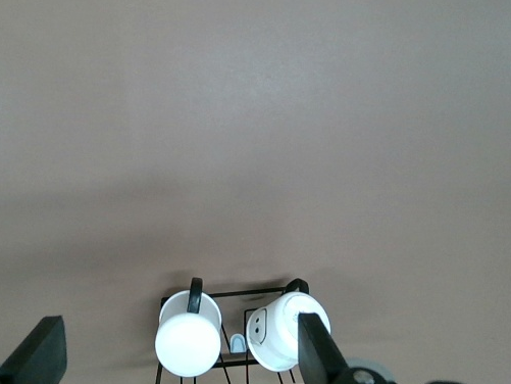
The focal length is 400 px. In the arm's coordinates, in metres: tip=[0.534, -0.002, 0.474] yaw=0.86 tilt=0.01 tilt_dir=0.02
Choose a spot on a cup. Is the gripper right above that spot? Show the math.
Cup: at (189, 343)
Going straight down, the gripper lands at: (197, 178)
Offset right in the picture ≈ -0.012 m
Offset up in the picture ≈ -0.204 m
Picture right, in the arm's axes = (cos(yaw), sin(yaw)) = (cos(0.86), sin(0.86)) = (0.652, 0.758)
Picture up, in the arm's axes = (-sin(yaw), cos(yaw)) = (-0.758, 0.652)
Move = offset right · picture right + offset up · picture up = -0.012 · (0.652, 0.758) + (-0.204) · (-0.758, 0.652) = (0.147, -0.142) m
New position = tip + move = (0.534, -0.002) + (0.147, -0.142) = (0.681, -0.144) m
Distance to move = √(0.147² + (-0.142)²) = 0.204 m
Lined up (within 0.02 m)? 0.204 ≥ 0.02, so no
